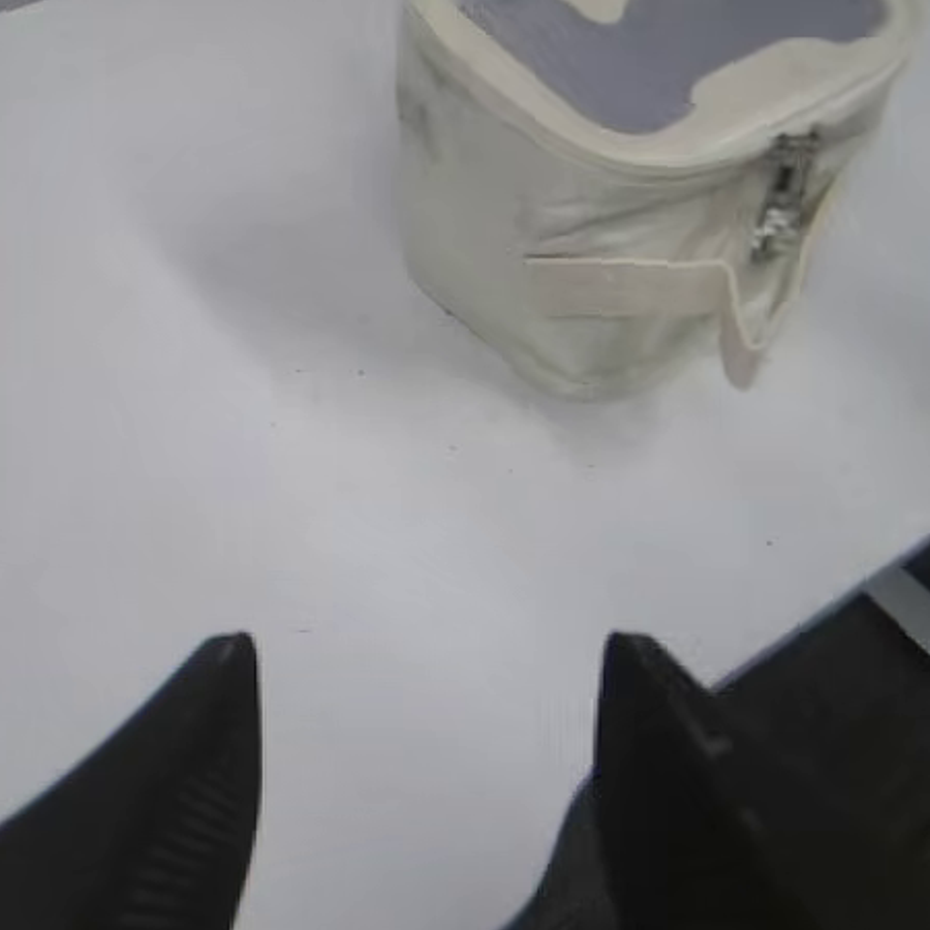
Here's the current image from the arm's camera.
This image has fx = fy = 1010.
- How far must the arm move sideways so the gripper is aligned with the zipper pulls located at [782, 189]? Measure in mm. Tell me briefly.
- Estimate: 134 millimeters to the right.
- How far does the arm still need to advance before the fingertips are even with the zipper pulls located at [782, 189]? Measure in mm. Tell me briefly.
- About 283 millimeters, forward only.
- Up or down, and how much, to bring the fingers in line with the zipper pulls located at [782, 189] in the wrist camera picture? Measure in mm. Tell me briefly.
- 25 millimeters up in the tool frame.
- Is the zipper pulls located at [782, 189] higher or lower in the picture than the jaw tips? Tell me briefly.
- The zipper pulls located at [782, 189] is higher in the picture.
